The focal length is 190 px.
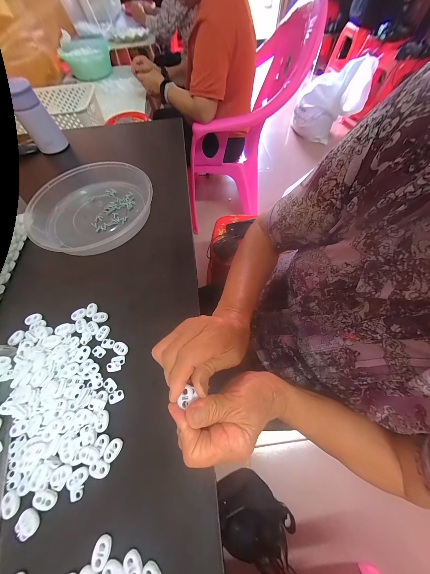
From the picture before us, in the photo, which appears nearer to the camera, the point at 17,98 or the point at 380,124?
the point at 380,124

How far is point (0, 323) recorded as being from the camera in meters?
0.305

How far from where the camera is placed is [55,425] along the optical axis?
22.3 cm

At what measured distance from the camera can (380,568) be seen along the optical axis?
847 mm

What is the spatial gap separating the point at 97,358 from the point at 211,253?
52.8 cm

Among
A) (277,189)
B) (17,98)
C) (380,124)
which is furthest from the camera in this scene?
(277,189)

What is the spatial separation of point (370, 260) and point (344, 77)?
2.226 m

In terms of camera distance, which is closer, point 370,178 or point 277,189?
point 370,178

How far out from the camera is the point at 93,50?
1.029 m

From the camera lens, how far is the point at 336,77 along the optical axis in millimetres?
1517

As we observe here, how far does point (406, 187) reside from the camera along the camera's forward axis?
0.142 metres

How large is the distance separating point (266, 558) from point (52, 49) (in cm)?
278.9

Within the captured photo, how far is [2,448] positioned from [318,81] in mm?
2558

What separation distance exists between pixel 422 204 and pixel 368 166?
5.5 centimetres

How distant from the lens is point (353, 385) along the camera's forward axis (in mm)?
219

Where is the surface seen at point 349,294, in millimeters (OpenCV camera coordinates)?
(143, 8, 204)

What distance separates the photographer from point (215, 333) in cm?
18.0

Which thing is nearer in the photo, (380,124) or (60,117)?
(380,124)

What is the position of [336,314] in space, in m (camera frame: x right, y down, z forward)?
(0.143, 0.033, 0.226)

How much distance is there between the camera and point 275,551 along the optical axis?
65.1cm

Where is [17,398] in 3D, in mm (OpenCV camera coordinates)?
(-242, 136, 236)

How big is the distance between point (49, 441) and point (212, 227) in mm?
1307

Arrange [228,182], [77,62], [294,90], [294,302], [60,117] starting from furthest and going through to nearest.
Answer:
1. [228,182]
2. [77,62]
3. [294,90]
4. [60,117]
5. [294,302]
